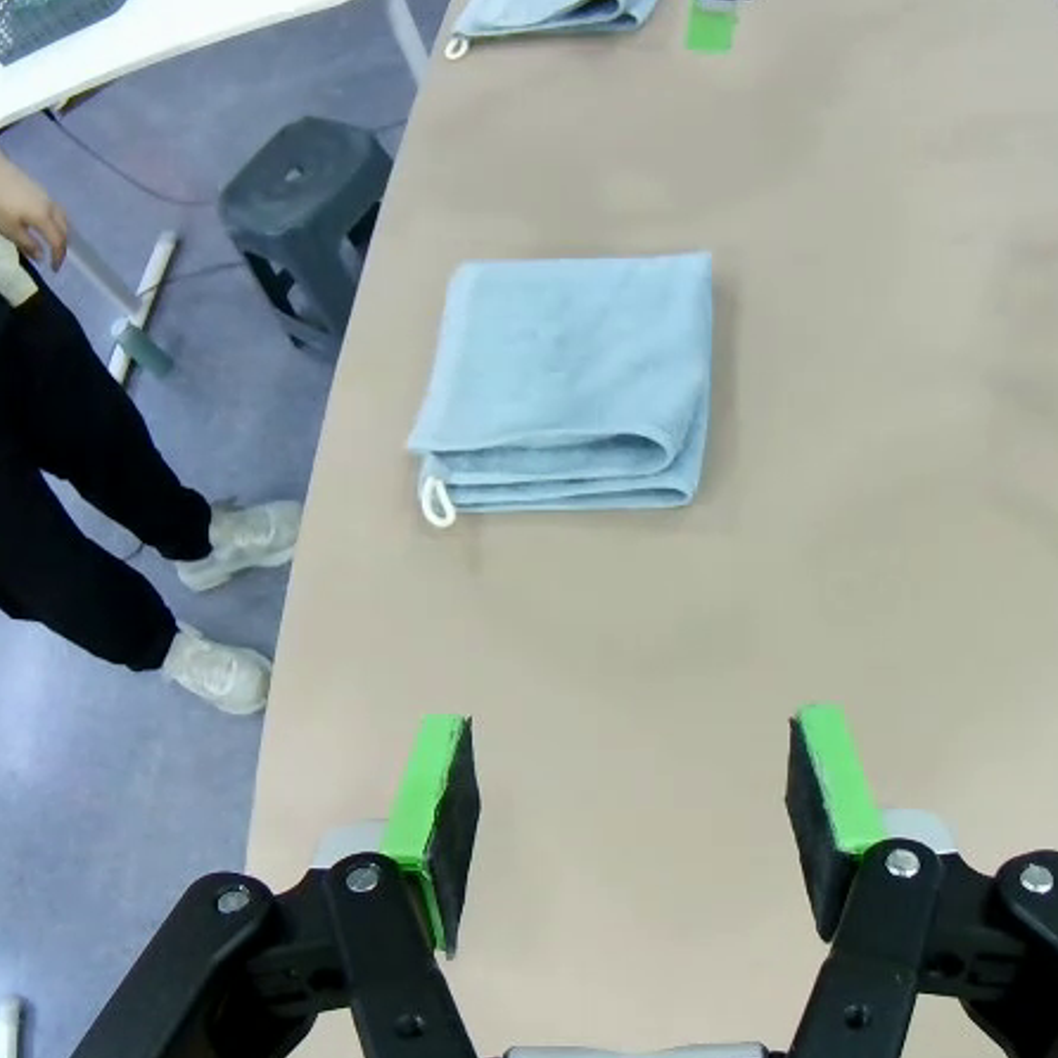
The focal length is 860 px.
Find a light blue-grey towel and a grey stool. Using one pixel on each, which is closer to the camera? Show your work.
Light blue-grey towel: pixel (570, 380), depth: about 52.9 cm
Grey stool: pixel (300, 207), depth: about 130.7 cm
Comparison: 52.9 < 130.7
Closer to the camera: light blue-grey towel
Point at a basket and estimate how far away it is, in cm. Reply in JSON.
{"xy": [27, 8], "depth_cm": 87.5}
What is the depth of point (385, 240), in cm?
61.8
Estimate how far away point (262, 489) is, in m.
1.625
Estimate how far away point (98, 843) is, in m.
1.390
